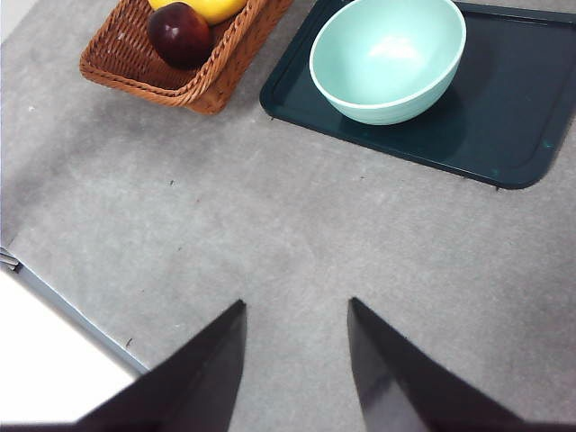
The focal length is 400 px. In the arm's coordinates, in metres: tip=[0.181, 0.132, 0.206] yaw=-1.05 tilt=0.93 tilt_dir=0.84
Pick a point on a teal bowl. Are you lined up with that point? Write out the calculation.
Teal bowl: at (389, 56)
Going straight down, the gripper lands at: (399, 380)
Offset right in the image ≈ 0.026 m, ignoring height (the point only appears left of the landing spot because of the viewpoint)
Offset up in the image ≈ 0.271 m
Image right, in the arm's axes = (cos(yaw), sin(yaw)) = (cos(-1.05), sin(-1.05)) = (0.498, -0.867)
Image up, in the arm's axes = (-sin(yaw), cos(yaw)) = (0.867, 0.498)
Move = offset right × image right + offset up × image up = 0.026 × (0.498, -0.867) + 0.271 × (0.867, 0.498) = (0.248, 0.112) m
Target = tip + move = (0.181, 0.132) + (0.248, 0.112) = (0.429, 0.244) m
Length of the move = √(0.248² + 0.112²) = 0.272 m
Lined up (within 0.02 m)? 0.272 ≥ 0.02, so no
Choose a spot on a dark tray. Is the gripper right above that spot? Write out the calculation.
Dark tray: at (513, 135)
Going straight down, the gripper lands at: (399, 380)
Offset right in the image ≈ 0.107 m
Offset up in the image ≈ 0.170 m
Image right, in the arm's axes = (cos(yaw), sin(yaw)) = (cos(-1.05), sin(-1.05)) = (0.498, -0.867)
Image up, in the arm's axes = (-sin(yaw), cos(yaw)) = (0.867, 0.498)
Move = offset right × image right + offset up × image up = 0.107 × (0.498, -0.867) + 0.170 × (0.867, 0.498) = (0.201, -0.008) m
Target = tip + move = (0.181, 0.132) + (0.201, -0.008) = (0.382, 0.124) m
Length of the move = √(0.201² + (-0.008)²) = 0.201 m
Lined up (within 0.02 m)? 0.201 ≥ 0.02, so no
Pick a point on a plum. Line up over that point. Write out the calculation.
Plum: at (181, 33)
Going straight down, the gripper lands at: (399, 380)
Offset right in the image ≈ -0.170 m
Offset up in the image ≈ 0.325 m
Image right, in the arm's axes = (cos(yaw), sin(yaw)) = (cos(-1.05), sin(-1.05)) = (0.498, -0.867)
Image up, in the arm's axes = (-sin(yaw), cos(yaw)) = (0.867, 0.498)
Move = offset right × image right + offset up × image up = -0.170 × (0.498, -0.867) + 0.325 × (0.867, 0.498) = (0.197, 0.309) m
Target = tip + move = (0.181, 0.132) + (0.197, 0.309) = (0.378, 0.441) m
Length of the move = √(0.197² + 0.309²) = 0.366 m
Lined up to begin with (within 0.02 m)? 0.366 ≥ 0.02, so no
